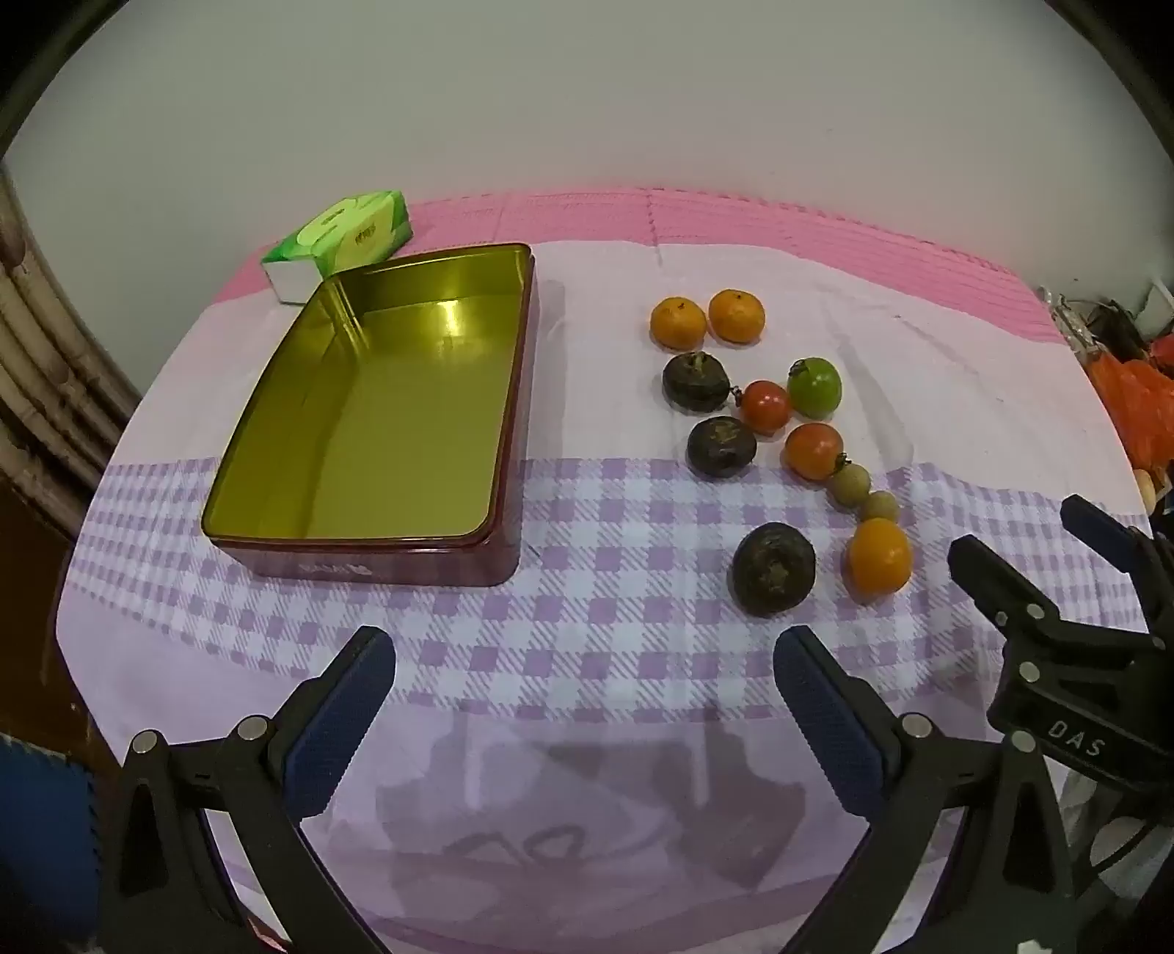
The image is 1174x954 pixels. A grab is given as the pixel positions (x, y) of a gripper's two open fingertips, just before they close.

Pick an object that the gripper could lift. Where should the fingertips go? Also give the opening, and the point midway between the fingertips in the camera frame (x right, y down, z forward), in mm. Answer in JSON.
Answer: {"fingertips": [[671, 435], [768, 472]], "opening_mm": 59, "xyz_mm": [75, -26, 244]}

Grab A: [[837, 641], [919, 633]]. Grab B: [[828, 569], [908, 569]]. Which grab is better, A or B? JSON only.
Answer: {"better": "B", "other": "misses"}

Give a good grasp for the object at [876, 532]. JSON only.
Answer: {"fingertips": [[839, 519], [900, 612]]}

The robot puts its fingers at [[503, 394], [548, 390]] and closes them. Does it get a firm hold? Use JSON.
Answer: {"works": true}

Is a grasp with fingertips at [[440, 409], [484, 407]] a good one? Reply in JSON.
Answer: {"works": false, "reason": "misses"}

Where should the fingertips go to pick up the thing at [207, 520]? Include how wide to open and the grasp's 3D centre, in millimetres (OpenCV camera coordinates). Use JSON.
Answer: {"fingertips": [[504, 379], [550, 377]], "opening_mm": 27, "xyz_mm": [-34, -72, 258]}

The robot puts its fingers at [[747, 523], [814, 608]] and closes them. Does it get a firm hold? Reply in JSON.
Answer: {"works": true}

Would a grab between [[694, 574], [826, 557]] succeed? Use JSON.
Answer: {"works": true}

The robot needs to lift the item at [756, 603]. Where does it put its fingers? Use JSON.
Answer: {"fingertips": [[722, 533], [812, 620]]}

